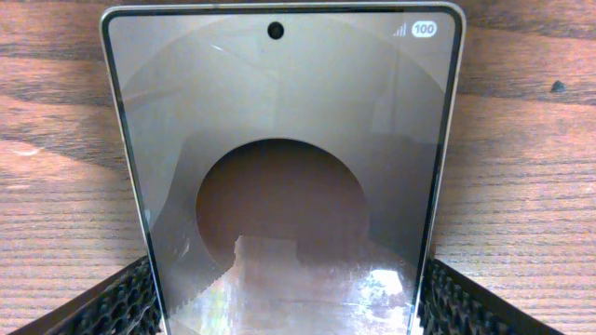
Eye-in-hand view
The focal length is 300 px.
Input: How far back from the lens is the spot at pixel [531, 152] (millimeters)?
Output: About 80 millimeters.
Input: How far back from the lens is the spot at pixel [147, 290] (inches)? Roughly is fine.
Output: About 3 inches.
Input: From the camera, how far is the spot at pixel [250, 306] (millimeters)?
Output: About 91 millimeters.
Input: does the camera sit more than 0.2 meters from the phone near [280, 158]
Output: No.
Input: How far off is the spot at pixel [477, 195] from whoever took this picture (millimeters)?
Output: About 85 millimeters.
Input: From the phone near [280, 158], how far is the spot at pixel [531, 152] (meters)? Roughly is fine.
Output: About 0.07 meters.
